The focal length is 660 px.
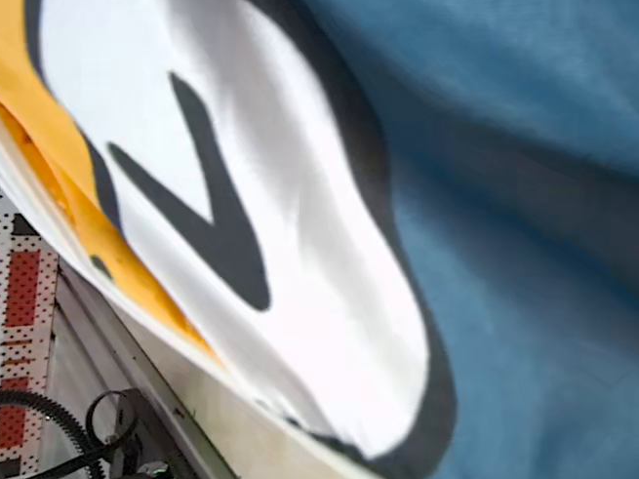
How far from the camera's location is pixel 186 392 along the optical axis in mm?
418

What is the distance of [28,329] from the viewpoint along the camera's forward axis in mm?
653

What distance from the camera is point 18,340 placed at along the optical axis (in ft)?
2.137

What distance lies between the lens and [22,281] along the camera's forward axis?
637mm

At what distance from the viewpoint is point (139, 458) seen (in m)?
0.442
